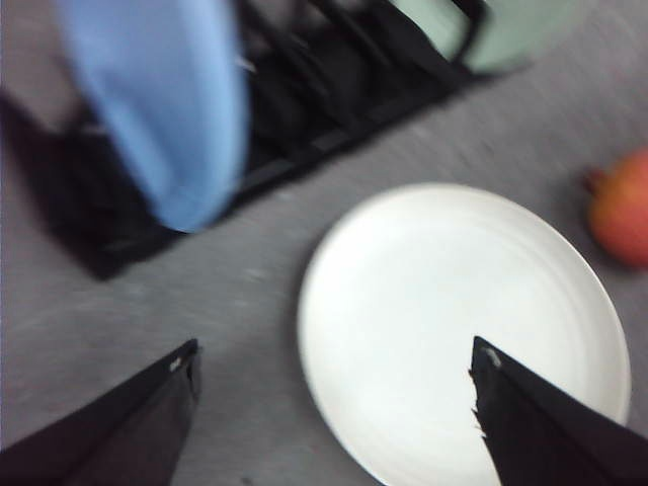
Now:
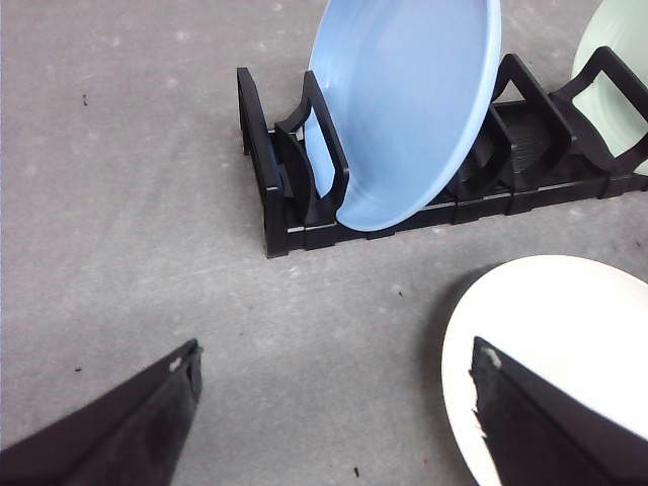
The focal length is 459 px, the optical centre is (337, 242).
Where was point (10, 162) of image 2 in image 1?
out of view
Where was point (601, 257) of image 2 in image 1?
[453, 173]
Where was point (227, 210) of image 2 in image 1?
[40, 243]
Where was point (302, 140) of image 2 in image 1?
[103, 135]
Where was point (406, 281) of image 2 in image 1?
[259, 262]
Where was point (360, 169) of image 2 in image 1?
[173, 157]
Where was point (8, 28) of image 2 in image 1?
out of view
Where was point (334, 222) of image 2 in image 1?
[160, 226]
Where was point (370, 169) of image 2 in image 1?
[180, 156]
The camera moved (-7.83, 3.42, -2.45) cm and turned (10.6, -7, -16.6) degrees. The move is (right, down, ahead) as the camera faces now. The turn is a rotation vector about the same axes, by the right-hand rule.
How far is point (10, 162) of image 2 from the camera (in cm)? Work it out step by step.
In image 1: out of view, so can't triangulate
Estimated depth ≈ 37.2 cm
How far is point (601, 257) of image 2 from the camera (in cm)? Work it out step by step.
In image 1: (453, 173)
Lens distortion: small
Without the rotation = (453, 173) rotated by (-10.6, 7, 16.6) degrees = (517, 302)
Parallax in x = 517 − 601 = -84 px
Pixels from centre = 517 − 337 = 180 px
Depth = (focal length × move right − pixels from centre × move ahead) ÷ parallax = (459 × (-7.83) − 180 × (-2.45)) ÷ (-84) = (-3593.97 − (-441)) ÷ (-84) = -3152.97 ÷ (-84) = 37.5 cm
